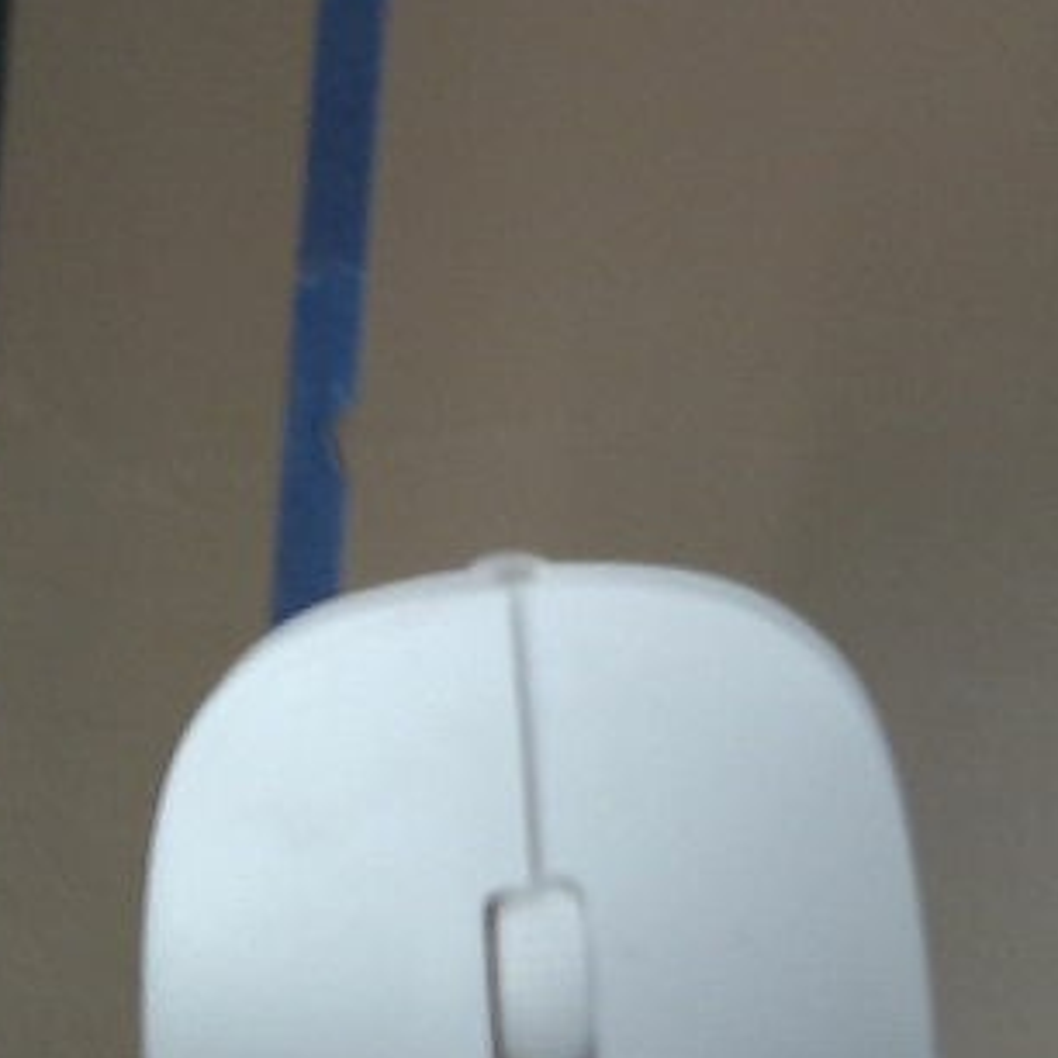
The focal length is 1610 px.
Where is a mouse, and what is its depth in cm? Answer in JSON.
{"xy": [537, 1004], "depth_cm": 12.0}
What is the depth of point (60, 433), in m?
0.232
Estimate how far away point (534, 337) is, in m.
0.236
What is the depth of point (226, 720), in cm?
12.0
